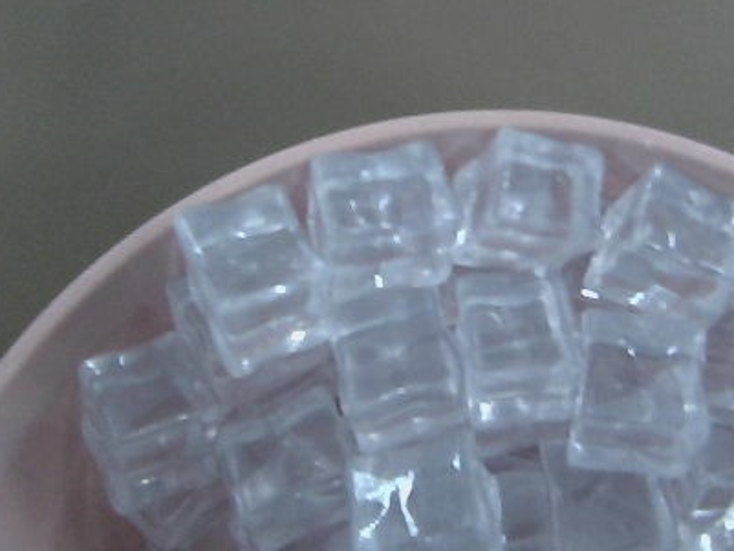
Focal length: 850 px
Edge to edge, the ice near x=529, y=191 spans 2.6 centimetres.
